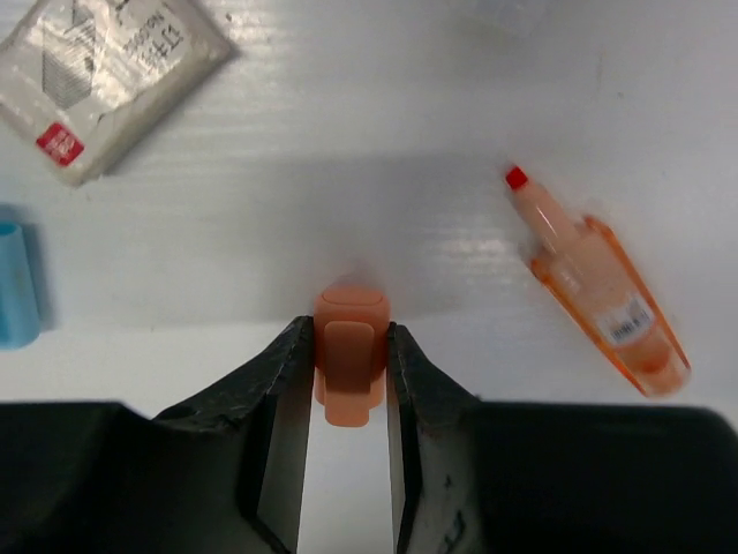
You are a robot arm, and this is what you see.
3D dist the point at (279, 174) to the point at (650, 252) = 12.7 cm
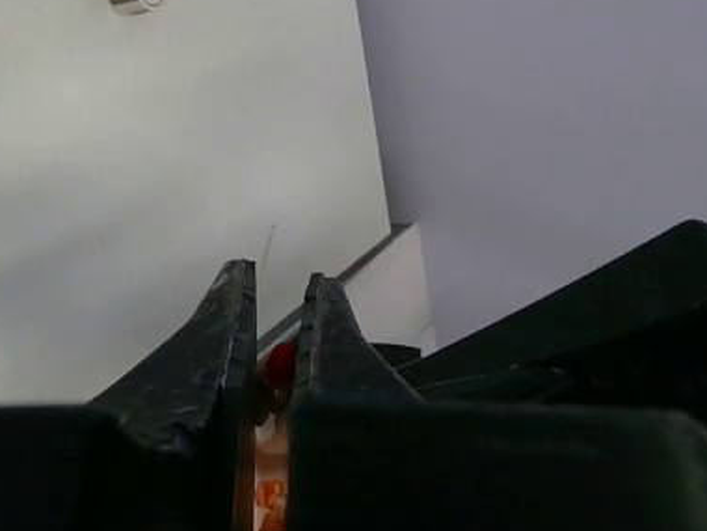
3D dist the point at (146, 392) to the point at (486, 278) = 79.4 cm
